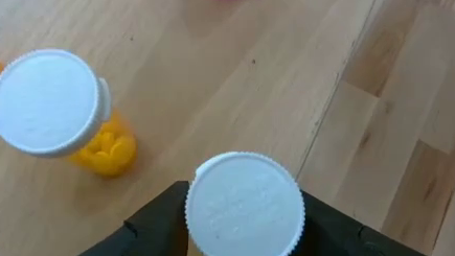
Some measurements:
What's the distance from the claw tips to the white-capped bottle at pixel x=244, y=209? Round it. 4 centimetres.
